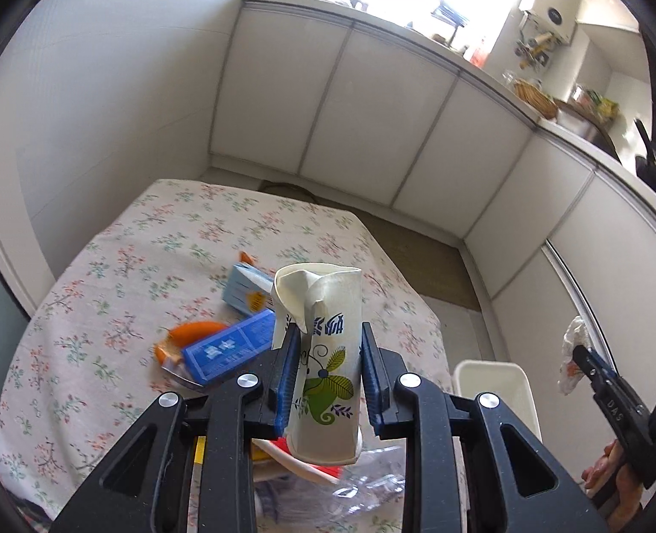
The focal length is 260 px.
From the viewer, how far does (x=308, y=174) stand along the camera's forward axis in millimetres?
1008

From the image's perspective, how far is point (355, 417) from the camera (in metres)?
0.09

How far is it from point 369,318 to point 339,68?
2.659 ft

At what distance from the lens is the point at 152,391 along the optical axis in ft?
0.70

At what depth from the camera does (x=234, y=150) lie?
0.95 metres

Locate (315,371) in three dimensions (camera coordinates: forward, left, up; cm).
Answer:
(9.4, 0.5, -4.0)

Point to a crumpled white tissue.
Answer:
[567, 349]

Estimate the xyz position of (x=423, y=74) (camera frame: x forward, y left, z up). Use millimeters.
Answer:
(681, -323, 655)

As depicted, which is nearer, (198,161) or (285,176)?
(198,161)

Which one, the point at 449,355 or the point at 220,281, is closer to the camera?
the point at 220,281

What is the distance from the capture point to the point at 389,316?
40.0 cm

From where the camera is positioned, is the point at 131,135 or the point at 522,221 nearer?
the point at 131,135

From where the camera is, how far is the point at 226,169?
1031 mm

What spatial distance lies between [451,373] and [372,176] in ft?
2.51

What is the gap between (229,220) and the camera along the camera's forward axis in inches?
16.51

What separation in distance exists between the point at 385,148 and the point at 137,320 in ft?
3.04

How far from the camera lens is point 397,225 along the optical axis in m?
1.14

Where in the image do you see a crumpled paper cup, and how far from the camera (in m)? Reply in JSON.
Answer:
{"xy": [319, 358], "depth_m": 0.094}

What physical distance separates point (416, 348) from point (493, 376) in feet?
0.68
